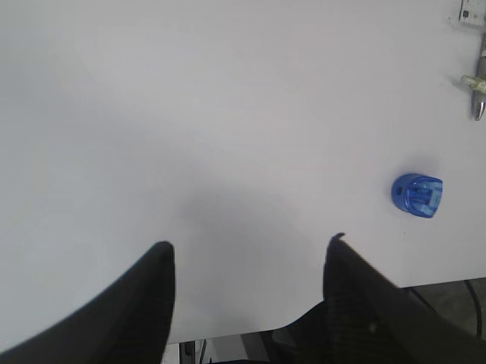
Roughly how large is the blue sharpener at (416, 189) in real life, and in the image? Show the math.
True span ~ 3.6 cm
Endpoints: (411, 214), (421, 173)
Span in the image = sqrt((421 - 411)**2 + (214 - 173)**2) = 42 px
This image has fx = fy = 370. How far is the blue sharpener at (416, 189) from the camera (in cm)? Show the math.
Depth = focal length * true span / span in the image = 370 * 3.6 / 42 = 31.7 cm
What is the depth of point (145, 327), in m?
0.090
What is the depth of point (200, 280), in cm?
31.0
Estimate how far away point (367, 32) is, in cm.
30.8
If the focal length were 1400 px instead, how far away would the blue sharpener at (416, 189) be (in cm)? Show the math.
Depth = focal length * true span / span in the image = 1400 * 3.6 / 42 = 120.0 cm
